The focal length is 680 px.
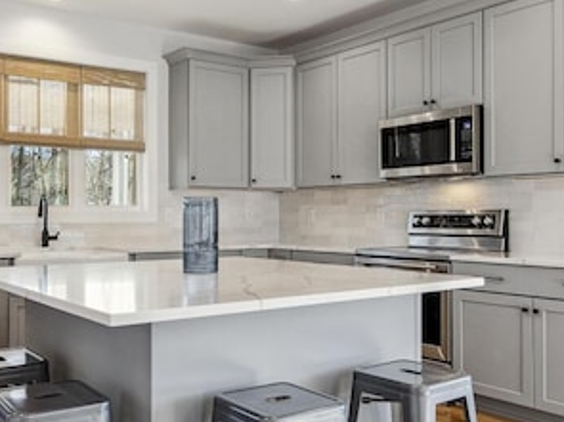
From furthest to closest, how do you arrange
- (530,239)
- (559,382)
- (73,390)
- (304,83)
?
(304,83)
(530,239)
(559,382)
(73,390)

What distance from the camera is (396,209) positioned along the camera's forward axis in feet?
17.0

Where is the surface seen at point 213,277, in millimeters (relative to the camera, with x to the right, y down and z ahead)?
(-258, 247, 2485)

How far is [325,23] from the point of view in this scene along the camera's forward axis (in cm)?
554

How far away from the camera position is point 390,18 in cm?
486

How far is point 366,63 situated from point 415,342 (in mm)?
2817

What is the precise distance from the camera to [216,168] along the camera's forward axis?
17.8 ft

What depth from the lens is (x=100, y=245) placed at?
502cm

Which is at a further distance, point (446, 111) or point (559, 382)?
point (446, 111)

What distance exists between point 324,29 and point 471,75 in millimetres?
1719

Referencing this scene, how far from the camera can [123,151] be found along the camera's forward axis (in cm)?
526

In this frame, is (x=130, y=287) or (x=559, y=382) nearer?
(x=130, y=287)

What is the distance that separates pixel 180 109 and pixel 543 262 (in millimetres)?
2946

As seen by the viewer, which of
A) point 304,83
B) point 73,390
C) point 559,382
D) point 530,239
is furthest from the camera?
point 304,83

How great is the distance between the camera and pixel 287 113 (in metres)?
5.66

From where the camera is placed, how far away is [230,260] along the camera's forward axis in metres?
3.27

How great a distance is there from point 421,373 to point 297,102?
365 centimetres

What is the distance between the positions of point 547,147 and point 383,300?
1.88 m

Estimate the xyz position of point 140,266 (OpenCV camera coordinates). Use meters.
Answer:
(-0.61, 0.24, 2.88)

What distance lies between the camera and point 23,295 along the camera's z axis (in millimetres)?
2031

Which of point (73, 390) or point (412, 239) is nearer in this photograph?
point (73, 390)

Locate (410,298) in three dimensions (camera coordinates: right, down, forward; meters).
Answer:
(0.49, 0.34, 2.72)

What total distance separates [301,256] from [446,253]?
1289 mm
